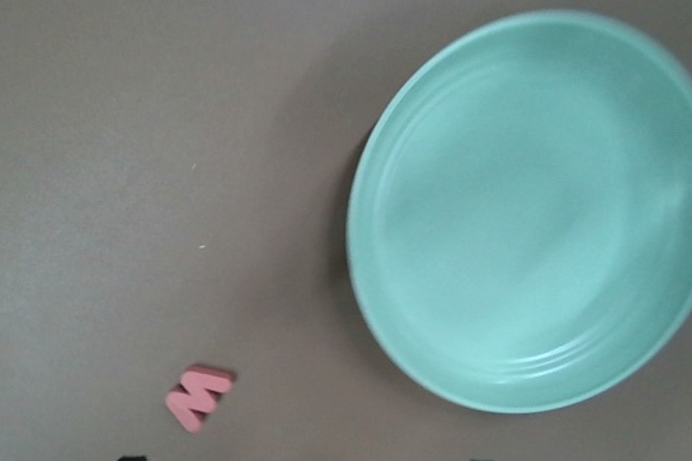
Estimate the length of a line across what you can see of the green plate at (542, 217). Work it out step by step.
True span ≈ 19.9 cm
Opposite edges: (444, 397), (628, 28)
Span in the image = √((628 − 444)² + (397 − 28)²) = 412 px
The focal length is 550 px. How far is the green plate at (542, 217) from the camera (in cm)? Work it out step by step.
Depth = focal length × true span / span in the image = 550 × 19.9 / 412 = 26.6 cm
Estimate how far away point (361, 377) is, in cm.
30.2
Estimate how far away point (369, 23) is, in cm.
26.0
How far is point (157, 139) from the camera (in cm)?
25.8
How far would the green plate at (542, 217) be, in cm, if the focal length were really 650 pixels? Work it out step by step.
Depth = focal length × true span / span in the image = 650 × 19.9 / 412 = 31.4 cm
